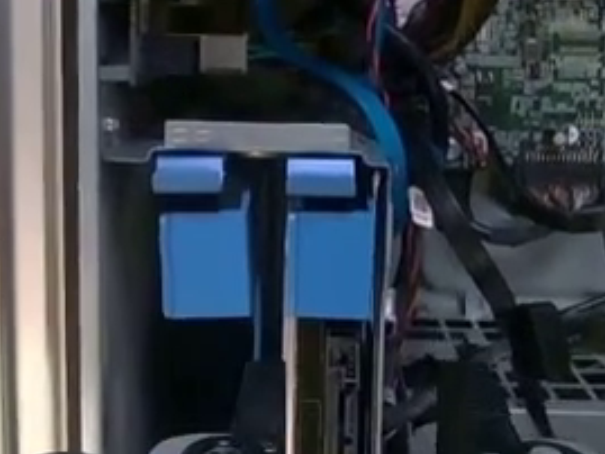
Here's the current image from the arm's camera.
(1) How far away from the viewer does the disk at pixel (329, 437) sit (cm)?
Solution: 23 cm.
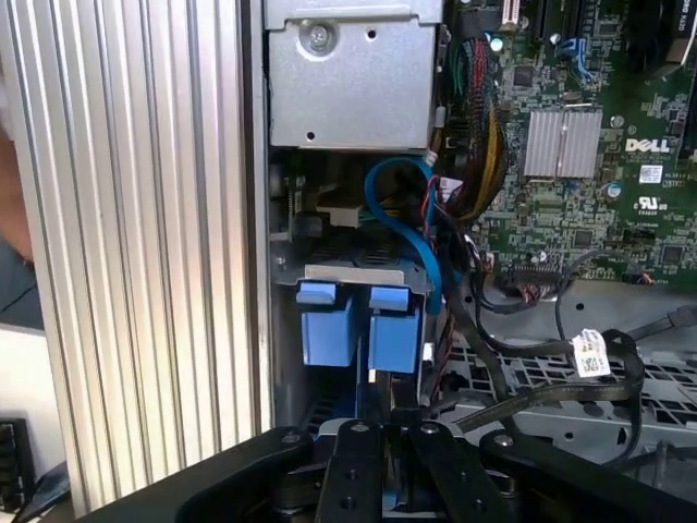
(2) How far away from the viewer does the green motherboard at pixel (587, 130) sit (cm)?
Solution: 27 cm.
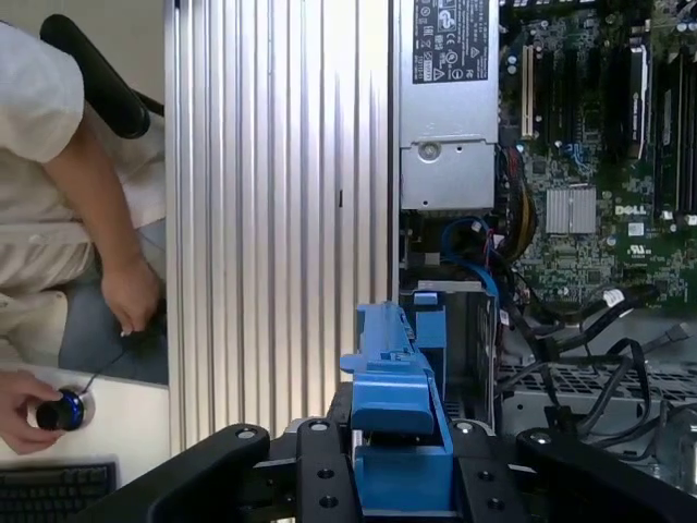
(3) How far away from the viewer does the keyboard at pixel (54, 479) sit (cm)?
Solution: 68 cm.
